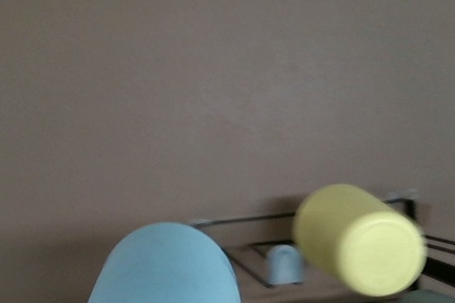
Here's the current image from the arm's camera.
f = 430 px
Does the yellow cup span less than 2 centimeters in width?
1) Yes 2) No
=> 2) No
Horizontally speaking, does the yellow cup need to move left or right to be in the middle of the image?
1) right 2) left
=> 2) left
